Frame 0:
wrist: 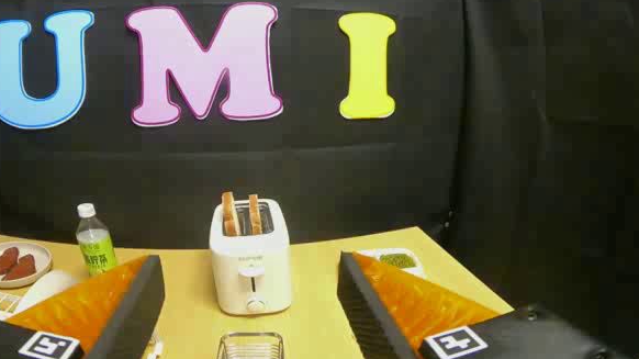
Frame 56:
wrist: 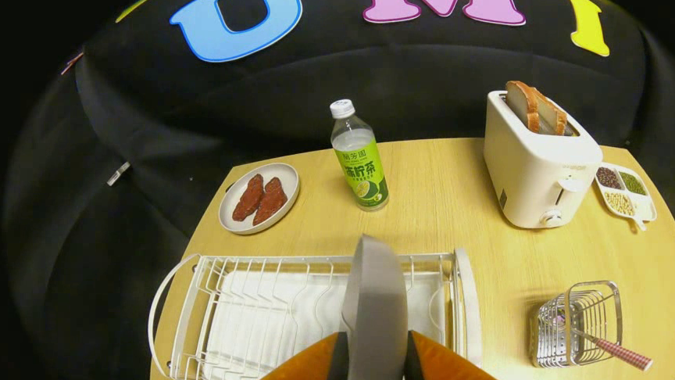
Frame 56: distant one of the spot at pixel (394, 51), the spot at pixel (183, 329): spot at pixel (394, 51)
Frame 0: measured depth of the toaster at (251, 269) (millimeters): 505
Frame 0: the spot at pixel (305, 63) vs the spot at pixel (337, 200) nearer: spot at pixel (305, 63)
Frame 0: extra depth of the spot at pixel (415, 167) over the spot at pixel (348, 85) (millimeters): 129
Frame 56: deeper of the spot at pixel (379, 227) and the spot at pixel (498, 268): spot at pixel (379, 227)
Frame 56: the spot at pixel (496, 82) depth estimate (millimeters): 446
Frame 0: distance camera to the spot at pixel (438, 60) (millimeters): 892
